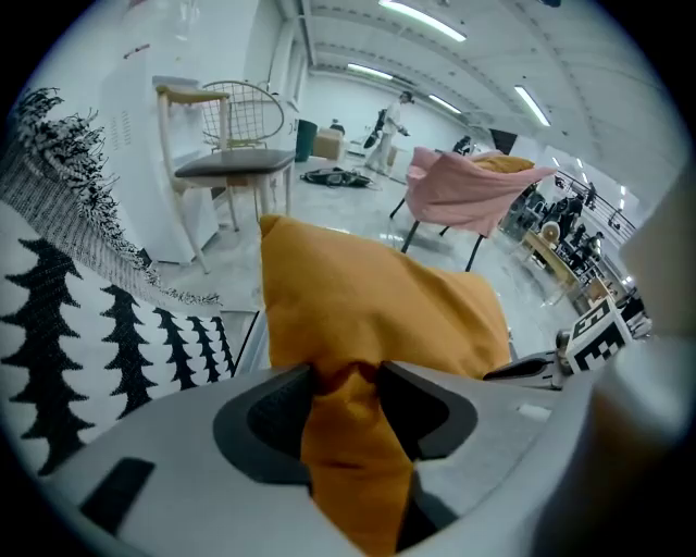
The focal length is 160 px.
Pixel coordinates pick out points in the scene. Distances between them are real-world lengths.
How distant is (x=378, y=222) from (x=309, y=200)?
1.954ft

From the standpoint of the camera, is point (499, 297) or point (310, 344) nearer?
point (310, 344)

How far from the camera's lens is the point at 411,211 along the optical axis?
92.7 cm

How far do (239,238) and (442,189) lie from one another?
1061 mm

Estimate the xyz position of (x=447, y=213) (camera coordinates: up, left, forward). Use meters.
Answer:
(0.358, -0.532, 0.766)

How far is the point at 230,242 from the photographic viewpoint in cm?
75.2

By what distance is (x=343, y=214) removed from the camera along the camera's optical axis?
3.928 feet

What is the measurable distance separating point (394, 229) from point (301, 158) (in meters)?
2.360

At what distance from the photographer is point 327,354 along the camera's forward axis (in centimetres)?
9.5

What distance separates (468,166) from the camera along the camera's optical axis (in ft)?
1.783

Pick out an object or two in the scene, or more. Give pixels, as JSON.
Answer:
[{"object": "orange pillow", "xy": [370, 299]}]

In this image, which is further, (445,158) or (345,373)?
(445,158)

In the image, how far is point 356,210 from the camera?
1.307m

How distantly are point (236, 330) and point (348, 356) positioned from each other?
544 mm

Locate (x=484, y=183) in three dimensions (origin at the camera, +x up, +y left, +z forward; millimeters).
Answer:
(455, -638, 572)

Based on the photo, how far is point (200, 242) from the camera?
0.630 metres

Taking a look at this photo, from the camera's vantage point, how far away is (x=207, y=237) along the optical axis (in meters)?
0.678

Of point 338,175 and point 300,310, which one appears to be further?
point 338,175
